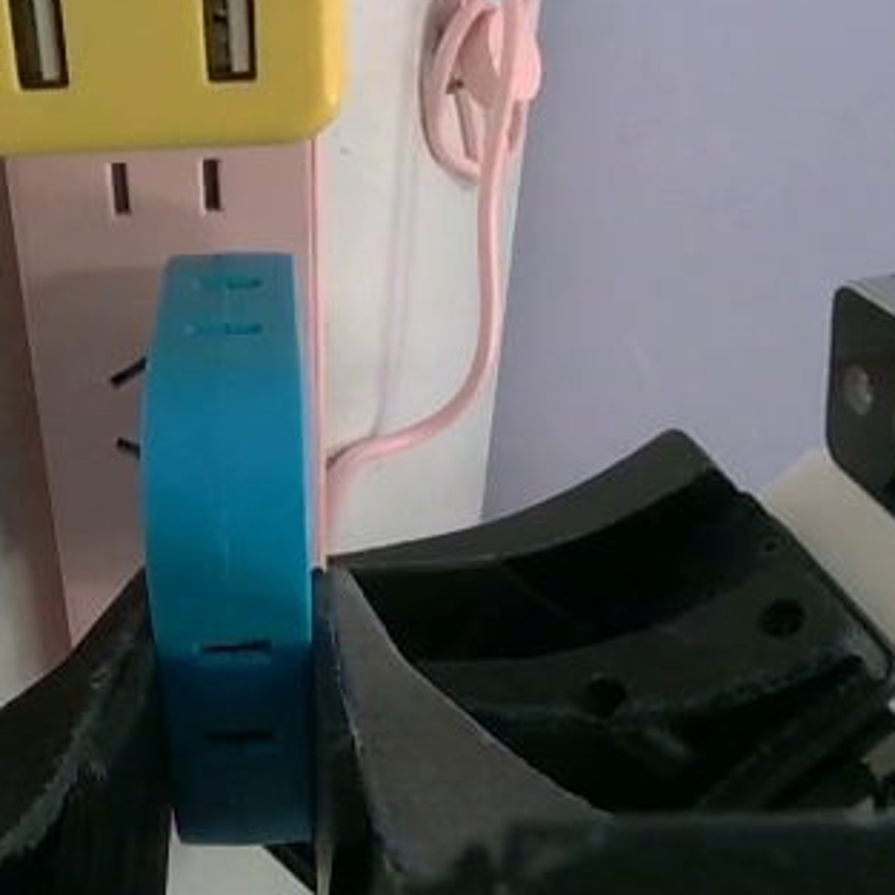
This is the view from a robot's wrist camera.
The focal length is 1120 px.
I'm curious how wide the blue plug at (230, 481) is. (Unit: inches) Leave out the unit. 0.6
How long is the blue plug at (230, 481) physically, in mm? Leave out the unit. 70
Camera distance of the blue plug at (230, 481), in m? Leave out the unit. 0.112
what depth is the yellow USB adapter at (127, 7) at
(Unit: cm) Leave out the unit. 12.1
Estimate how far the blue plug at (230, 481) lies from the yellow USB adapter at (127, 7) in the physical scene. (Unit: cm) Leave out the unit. 5.3
